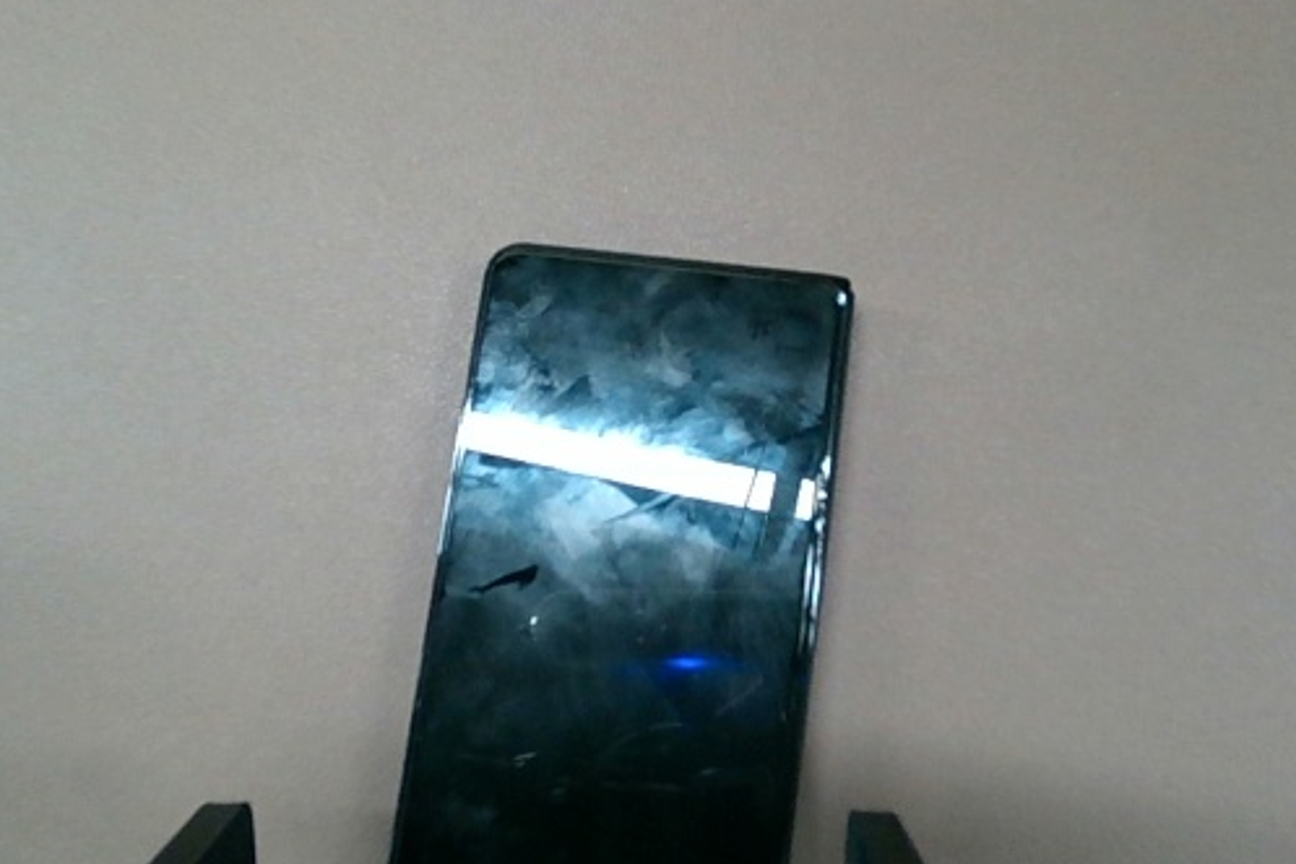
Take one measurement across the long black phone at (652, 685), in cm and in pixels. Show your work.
Actual span ≈ 7.2 cm
Endpoints: (422, 658), (804, 704)
Apparent span = √((804 - 422)² + (704 - 658)²) = 385 px
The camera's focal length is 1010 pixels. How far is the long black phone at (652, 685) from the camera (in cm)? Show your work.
Distance from the camera = focal length × actual span / apparent span = 1010 × 7.2 / 385 = 18.9 cm
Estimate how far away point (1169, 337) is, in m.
0.199
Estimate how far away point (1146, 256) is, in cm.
20.2
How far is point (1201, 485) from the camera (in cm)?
19.5
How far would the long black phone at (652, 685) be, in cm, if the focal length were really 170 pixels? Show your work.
Distance from the camera = focal length × actual span / apparent span = 170 × 7.2 / 385 = 3.2 cm
